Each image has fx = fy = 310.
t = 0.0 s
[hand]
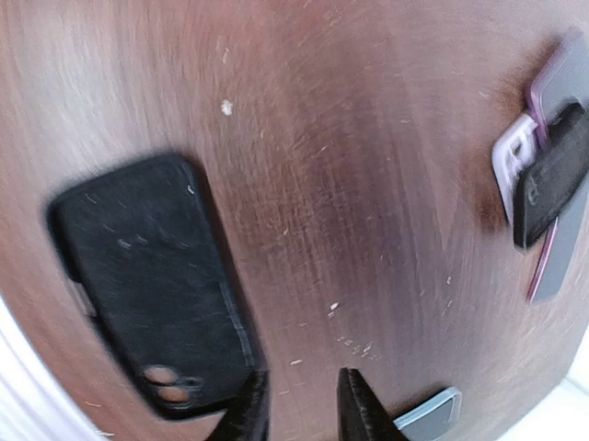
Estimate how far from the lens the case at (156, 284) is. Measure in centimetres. 14.0cm.
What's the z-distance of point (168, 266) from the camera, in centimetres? 14.0cm.
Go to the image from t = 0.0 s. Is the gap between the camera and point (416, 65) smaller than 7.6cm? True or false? False.
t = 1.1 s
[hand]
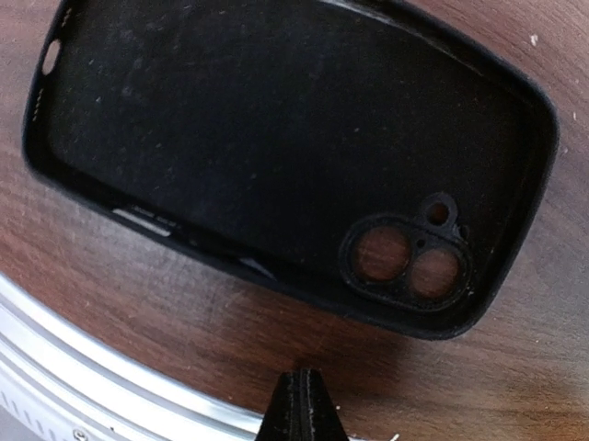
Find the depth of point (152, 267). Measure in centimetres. 8.8cm.
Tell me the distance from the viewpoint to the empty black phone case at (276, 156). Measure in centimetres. 7.9cm.
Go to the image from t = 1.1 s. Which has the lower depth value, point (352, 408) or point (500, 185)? Point (500, 185).
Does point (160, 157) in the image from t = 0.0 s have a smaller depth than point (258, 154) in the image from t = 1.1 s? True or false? False.
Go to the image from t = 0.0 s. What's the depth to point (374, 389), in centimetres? 21.2cm.
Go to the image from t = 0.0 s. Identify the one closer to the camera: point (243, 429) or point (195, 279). Point (243, 429).
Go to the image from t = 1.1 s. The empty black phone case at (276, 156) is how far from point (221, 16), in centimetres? 4.3cm.
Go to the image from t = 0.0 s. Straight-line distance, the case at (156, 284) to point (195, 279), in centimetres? 2.0cm.
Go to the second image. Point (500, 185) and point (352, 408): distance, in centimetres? 8.9cm.
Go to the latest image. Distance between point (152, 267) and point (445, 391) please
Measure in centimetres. 11.0cm.
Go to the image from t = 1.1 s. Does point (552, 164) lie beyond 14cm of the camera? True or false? False.
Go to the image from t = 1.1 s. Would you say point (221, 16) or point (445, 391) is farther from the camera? Point (445, 391).
